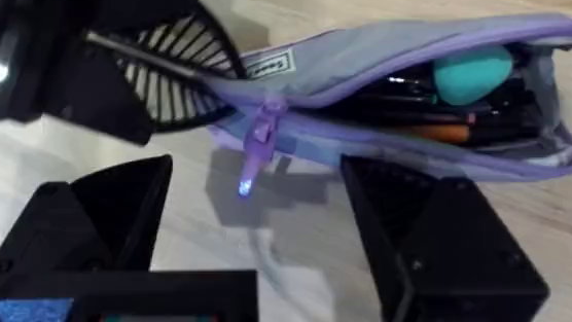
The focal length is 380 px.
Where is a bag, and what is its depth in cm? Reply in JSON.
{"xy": [307, 73], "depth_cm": 20.6}
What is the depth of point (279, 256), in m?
0.295
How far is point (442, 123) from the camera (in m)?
0.223
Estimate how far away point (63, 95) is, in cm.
17.6
